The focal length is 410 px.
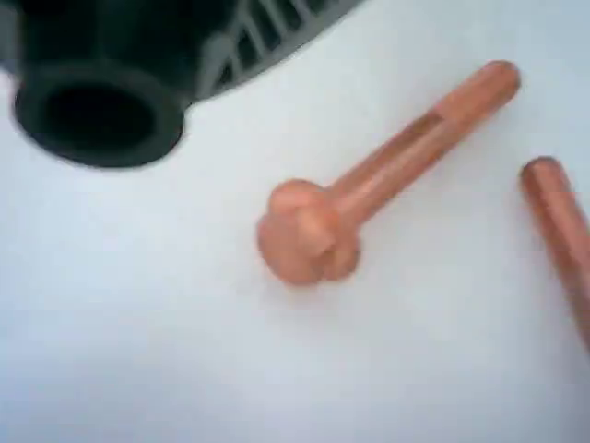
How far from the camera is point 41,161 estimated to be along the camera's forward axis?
170 millimetres

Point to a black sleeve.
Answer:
[96, 112]
